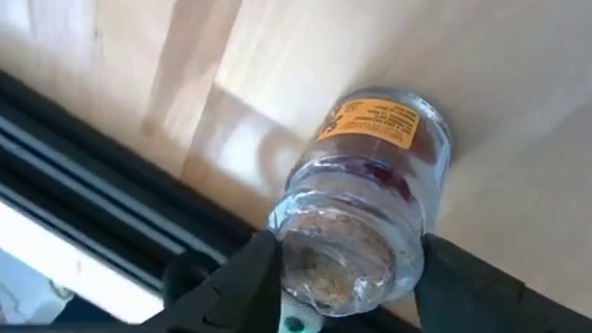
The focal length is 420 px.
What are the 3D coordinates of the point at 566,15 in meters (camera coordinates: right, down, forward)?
(0.064, -0.035, 0.099)

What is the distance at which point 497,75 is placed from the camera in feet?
0.37

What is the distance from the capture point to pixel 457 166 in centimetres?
13.3

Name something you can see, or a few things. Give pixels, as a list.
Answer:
- small clear glass spice jar (363, 210)

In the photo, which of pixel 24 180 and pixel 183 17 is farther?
pixel 24 180

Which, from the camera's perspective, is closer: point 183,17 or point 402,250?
point 402,250

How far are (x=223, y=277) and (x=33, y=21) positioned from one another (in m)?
0.14

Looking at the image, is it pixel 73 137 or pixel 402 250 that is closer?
pixel 402 250

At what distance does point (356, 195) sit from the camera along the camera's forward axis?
0.309 feet

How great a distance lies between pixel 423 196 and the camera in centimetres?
10.4

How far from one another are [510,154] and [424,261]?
0.06 meters

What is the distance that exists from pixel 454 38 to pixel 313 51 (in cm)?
4.0

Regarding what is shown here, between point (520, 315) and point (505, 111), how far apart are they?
0.07 m

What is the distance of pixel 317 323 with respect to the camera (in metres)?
0.17

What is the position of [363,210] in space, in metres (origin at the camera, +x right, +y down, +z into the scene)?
(0.015, 0.010, 0.092)

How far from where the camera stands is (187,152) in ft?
0.56

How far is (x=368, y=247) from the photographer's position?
0.09m

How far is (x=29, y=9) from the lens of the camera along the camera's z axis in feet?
0.51
